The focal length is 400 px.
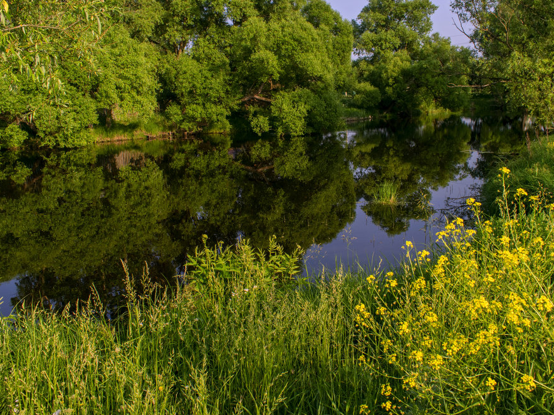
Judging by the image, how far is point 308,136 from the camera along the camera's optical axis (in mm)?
29865

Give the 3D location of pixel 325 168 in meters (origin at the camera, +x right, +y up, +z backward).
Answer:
(2.13, 1.72, -17.20)

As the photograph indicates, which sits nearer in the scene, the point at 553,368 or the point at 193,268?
the point at 553,368

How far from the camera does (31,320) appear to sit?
15.4 ft

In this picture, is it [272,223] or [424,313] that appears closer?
[424,313]

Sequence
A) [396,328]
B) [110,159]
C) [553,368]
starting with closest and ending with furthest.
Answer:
[553,368] < [396,328] < [110,159]

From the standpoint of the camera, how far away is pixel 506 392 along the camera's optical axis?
8.15 ft

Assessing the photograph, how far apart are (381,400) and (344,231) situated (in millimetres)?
6428

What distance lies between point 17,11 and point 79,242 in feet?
16.9

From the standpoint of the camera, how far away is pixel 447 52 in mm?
40135

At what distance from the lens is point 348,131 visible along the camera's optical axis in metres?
32.8

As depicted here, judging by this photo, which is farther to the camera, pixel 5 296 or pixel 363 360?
pixel 5 296

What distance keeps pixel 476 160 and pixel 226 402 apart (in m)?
17.5

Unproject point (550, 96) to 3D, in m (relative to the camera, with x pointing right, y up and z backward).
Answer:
(10.08, 4.09, -14.04)

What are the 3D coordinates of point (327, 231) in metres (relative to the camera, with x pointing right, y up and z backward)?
(1.21, -0.56, -9.43)

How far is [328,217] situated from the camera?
415 inches

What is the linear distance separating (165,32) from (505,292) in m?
34.3

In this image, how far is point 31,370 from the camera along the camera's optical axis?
3.43 metres

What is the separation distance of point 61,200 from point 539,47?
17.9m

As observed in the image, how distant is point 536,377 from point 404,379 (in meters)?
0.71

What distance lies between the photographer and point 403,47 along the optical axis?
46.8m

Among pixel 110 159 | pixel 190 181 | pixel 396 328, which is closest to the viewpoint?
pixel 396 328

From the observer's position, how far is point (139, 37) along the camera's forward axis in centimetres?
2991
